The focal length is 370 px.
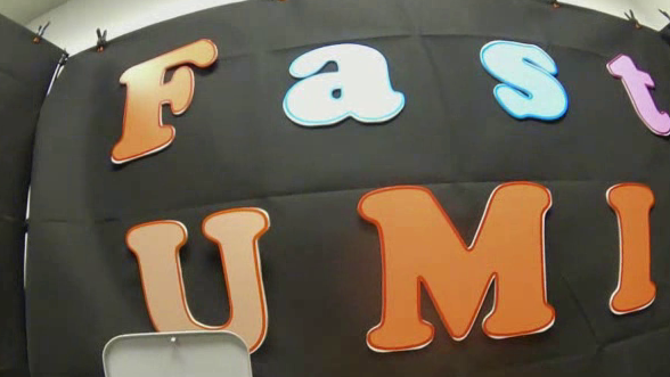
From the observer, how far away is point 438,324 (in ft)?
2.03

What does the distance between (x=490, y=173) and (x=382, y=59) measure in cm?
39.3

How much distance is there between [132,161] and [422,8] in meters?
0.89

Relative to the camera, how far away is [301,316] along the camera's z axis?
648 millimetres

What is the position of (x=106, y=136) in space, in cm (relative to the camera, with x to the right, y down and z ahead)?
(-62.3, -19.9, 87.2)

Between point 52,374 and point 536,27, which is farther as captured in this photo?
point 536,27

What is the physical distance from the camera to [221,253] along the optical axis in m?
0.69

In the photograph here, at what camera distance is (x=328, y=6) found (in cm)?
94.5

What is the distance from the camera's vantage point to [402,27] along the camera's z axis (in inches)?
33.99

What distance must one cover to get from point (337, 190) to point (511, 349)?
1.635ft

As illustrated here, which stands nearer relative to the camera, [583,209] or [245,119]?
[583,209]

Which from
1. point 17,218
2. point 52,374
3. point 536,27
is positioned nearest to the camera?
point 52,374

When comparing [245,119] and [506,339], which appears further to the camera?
[245,119]

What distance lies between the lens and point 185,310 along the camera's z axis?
690mm

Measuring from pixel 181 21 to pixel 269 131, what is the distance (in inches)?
25.86

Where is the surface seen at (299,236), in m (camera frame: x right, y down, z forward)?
(-0.068, 0.102, 0.683)

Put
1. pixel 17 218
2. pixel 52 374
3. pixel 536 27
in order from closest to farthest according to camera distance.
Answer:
1. pixel 52 374
2. pixel 17 218
3. pixel 536 27

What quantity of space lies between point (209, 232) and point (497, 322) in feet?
1.99

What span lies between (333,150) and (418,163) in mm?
174

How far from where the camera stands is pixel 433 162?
715 millimetres

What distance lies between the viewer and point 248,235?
26.98 inches

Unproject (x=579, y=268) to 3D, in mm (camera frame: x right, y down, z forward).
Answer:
(521, 157, 631)

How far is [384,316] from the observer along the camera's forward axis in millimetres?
625
